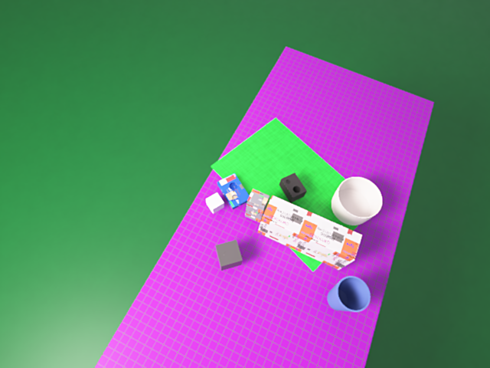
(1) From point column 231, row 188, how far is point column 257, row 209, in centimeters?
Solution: 13.0
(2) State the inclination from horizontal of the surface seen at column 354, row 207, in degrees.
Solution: 0
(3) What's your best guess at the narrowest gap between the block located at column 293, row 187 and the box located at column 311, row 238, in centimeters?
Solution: 5.0
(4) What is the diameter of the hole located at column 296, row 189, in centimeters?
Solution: 2.0
